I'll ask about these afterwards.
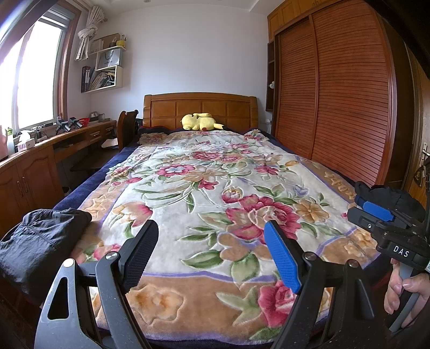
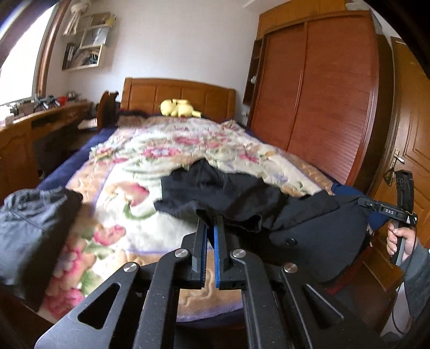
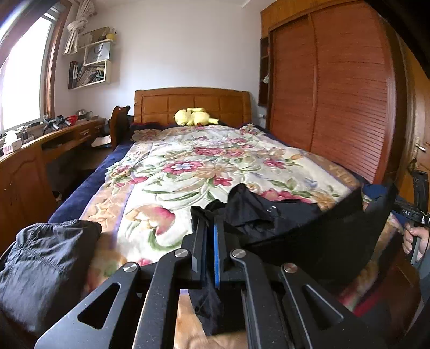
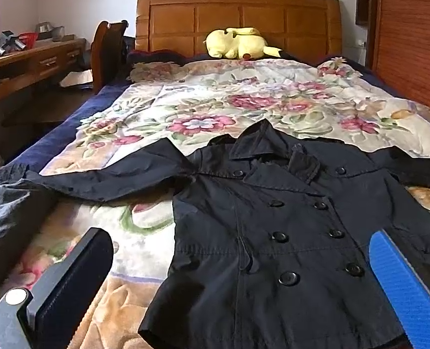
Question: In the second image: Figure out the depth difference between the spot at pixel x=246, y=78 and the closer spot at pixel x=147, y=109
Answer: 0.27 metres.

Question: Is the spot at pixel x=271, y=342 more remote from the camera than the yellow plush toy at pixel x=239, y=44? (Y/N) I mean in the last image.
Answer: N.

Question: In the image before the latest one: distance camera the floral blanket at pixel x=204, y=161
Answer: 0.91 metres.

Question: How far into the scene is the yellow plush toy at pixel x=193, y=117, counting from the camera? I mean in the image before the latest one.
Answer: 1.71 metres.

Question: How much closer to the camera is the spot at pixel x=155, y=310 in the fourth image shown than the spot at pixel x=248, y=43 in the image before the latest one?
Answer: 1.37 metres.

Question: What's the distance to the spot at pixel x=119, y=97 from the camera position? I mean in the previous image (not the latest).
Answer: 1.67 metres.

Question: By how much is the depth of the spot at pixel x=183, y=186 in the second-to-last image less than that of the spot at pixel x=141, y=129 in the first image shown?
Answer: 1.02 metres.

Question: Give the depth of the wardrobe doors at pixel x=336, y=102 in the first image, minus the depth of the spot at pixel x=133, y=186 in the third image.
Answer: 0.17 metres.

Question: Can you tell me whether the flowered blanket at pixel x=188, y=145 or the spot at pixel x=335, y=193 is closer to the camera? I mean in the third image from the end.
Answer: The spot at pixel x=335, y=193.

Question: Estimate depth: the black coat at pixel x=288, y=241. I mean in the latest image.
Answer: 0.45 metres.

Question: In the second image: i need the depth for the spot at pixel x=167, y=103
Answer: 1.66 metres.

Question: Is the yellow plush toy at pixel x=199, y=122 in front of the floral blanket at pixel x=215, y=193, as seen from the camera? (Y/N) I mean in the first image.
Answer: N.

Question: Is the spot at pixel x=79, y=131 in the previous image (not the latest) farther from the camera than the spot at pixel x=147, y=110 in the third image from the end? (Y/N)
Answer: N.

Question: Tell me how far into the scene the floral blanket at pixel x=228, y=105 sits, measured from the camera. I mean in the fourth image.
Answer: 1.16 metres.

